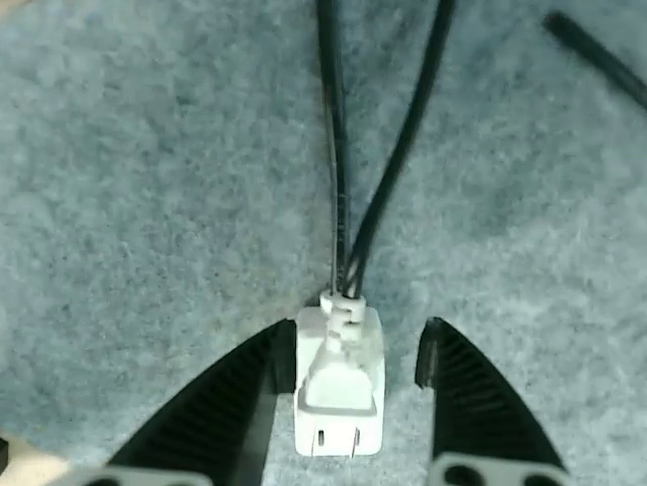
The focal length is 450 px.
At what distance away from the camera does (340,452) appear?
149 millimetres

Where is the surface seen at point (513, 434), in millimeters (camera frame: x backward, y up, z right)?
(-83, -35, 33)

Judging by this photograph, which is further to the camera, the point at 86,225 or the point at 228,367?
the point at 86,225

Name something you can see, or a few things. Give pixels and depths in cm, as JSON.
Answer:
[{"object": "white outlet block", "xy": [339, 390], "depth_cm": 13.9}]

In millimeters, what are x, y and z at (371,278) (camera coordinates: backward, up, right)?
(-153, -12, 13)

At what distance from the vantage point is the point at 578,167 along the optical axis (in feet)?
0.46

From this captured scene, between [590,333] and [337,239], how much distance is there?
0.10m

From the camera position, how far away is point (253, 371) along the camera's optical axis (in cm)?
10.6

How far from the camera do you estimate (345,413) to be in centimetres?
14.0

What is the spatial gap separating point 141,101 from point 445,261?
104 millimetres

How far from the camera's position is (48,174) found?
0.13m

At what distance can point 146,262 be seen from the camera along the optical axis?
146mm

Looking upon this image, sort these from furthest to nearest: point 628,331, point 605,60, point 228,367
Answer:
point 628,331 > point 605,60 > point 228,367

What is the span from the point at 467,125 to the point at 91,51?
10.6cm

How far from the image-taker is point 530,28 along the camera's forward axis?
0.409 ft

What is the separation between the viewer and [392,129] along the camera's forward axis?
5.26 inches

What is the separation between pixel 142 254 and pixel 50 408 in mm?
74

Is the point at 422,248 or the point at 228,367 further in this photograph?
the point at 422,248
